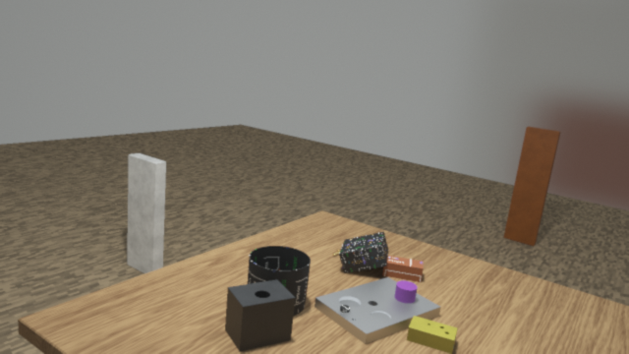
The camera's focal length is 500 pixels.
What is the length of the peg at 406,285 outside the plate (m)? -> 0.027
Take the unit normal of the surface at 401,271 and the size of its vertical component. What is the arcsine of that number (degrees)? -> 0
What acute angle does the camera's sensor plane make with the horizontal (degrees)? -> 76
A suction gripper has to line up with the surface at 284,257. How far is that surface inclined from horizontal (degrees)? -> 90
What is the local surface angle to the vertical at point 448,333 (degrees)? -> 87
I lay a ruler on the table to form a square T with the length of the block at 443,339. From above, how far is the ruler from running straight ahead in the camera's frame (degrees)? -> 22
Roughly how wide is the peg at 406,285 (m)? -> 0.040
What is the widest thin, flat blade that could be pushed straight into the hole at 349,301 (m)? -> 0.042
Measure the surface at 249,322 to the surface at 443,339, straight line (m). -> 0.328
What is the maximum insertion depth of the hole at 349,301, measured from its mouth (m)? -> 0.007
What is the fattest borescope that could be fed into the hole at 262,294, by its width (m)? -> 0.025
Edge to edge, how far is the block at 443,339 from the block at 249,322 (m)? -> 0.202
